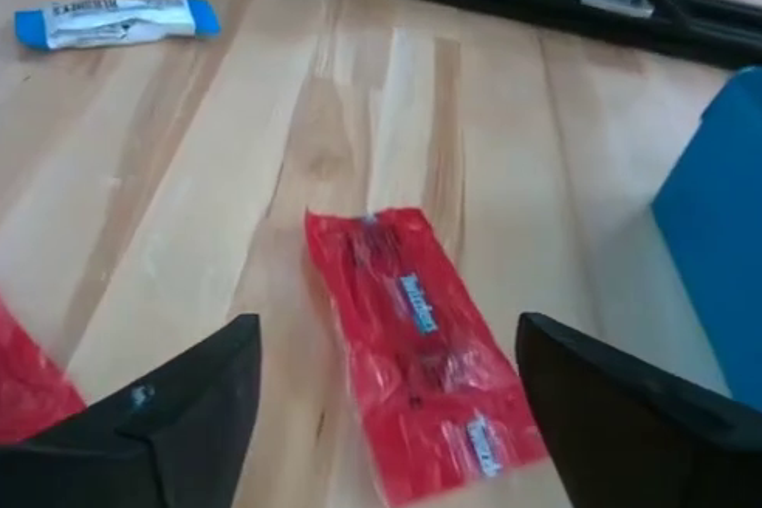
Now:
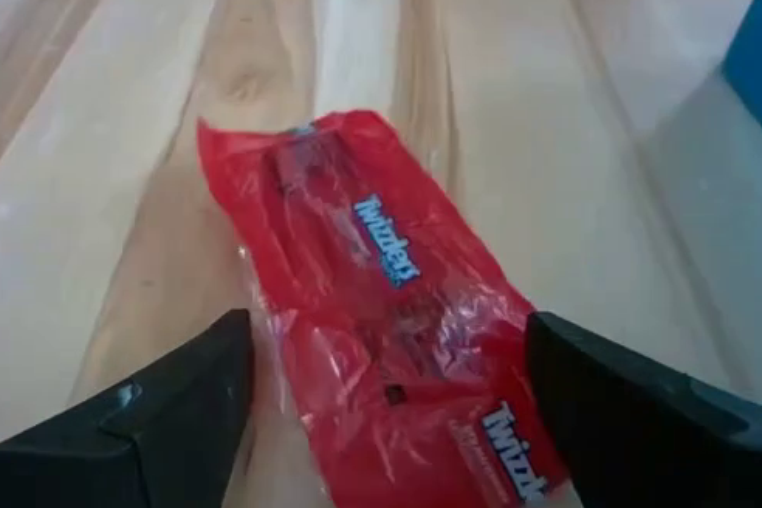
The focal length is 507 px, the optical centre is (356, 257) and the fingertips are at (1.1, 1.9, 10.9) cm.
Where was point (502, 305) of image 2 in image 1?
[489, 357]
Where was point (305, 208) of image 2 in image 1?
[369, 275]
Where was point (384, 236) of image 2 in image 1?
[418, 302]
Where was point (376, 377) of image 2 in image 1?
[405, 390]
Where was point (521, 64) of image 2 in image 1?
[514, 181]
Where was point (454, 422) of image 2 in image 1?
[450, 423]
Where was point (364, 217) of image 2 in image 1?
[406, 287]
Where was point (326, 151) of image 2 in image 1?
[384, 237]
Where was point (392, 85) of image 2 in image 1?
[423, 178]
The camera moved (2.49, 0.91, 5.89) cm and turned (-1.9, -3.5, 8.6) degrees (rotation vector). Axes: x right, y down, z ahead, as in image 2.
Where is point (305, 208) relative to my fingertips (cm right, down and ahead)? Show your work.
Match in image 1: (369, 275)
Lens distortion: small
Without the rotation = (369, 275) rotated by (1.9, 3.5, -8.6) degrees = (401, 254)
Disparity in x = 401 - 305 = 96 px
Pixels from centre = 401 - 356 = 45 px
Depth = (focal length × move right - pixels from centre × move ahead) / disparity = (507 × 2.49 - 45 × 5.89) / 96 = (1262.43 - 265.05) / 96 = 997.38 / 96 = 10.4 cm
Right of the camera = (x - centre x) × depth / focal length = (305 - 356) × 10.4 / 507 = -1.0 cm
Down from the camera = (y - centre y) × depth / focal length = (208 - 257) × 10.4 / 507 = -1.0 cm
Offset = (right, down, depth) - fingertips = (-1.0, -1.0, 10.4) - (1.1, 1.9, 10.9) = (-2.1, -2.9, -0.5) cm
Between the fingers? no
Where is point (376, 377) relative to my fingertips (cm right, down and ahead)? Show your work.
Match in image 1: (405, 390)
Lens distortion: small
Without the rotation = (405, 390) rotated by (1.9, 3.5, -8.6) degrees = (454, 362)
Disparity in x = 454 - 376 = 78 px
Pixels from centre = 454 - 356 = 98 px
Depth = (focal length × move right - pixels from centre × move ahead) / disparity = (507 × 2.49 - 98 × 5.89) / 78 = (1262.43 - 577.22) / 78 = 685.21 / 78 = 8.8 cm
Right of the camera = (x - centre x) × depth / focal length = (376 - 356) × 8.8 / 507 = 0.3 cm
Down from the camera = (y - centre y) × depth / focal length = (377 - 257) × 8.8 / 507 = 2.1 cm
Offset = (right, down, depth) - fingertips = (0.3, 2.1, 8.8) - (1.1, 1.9, 10.9) = (-0.8, 0.2, -2.1) cm
Between the fingers? yes
